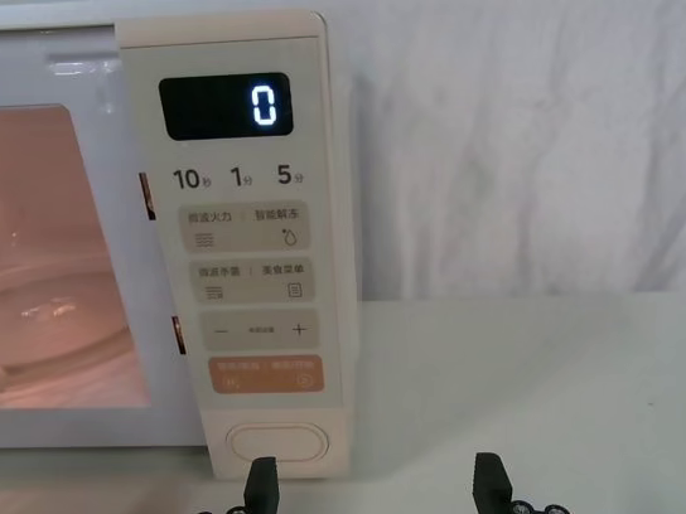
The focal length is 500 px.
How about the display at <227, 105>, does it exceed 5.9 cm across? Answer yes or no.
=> No.
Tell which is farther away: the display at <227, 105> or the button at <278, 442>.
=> I think the button.
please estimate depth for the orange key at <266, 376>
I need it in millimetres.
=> Roughly 257 mm from the viewpoint.
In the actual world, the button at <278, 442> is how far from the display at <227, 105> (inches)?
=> Roughly 7.0 in in a straight line.
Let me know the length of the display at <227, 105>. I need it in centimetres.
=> My estimate is 5.2 cm.
